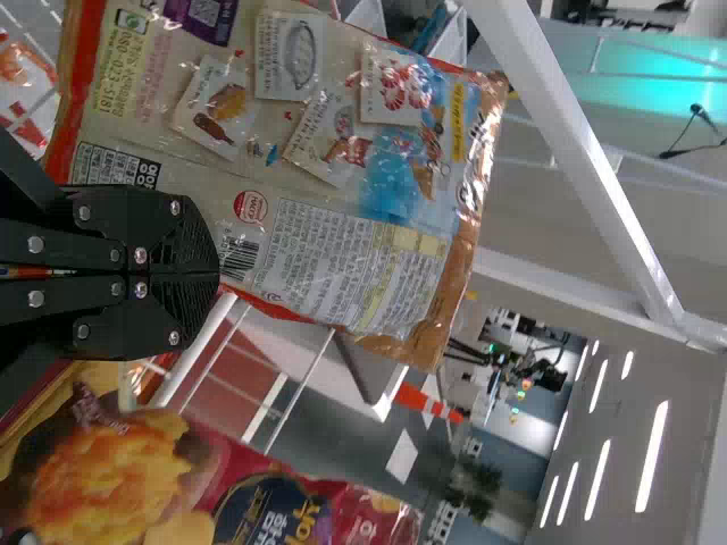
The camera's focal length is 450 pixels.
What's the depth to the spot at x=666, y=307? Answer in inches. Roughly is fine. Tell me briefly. Seen from the camera, the spot at x=666, y=307 lies at a depth of 11 in.
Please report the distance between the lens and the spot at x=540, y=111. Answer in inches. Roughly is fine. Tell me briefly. From where the picture was taken, the spot at x=540, y=111 is about 8 in away.
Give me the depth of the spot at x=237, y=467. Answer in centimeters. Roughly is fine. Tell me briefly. The spot at x=237, y=467 sits 25 cm from the camera.
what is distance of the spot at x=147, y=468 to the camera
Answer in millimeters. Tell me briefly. The camera is separated from the spot at x=147, y=468 by 226 mm.
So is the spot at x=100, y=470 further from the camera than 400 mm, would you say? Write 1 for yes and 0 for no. 0
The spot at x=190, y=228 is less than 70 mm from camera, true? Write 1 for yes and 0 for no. 0
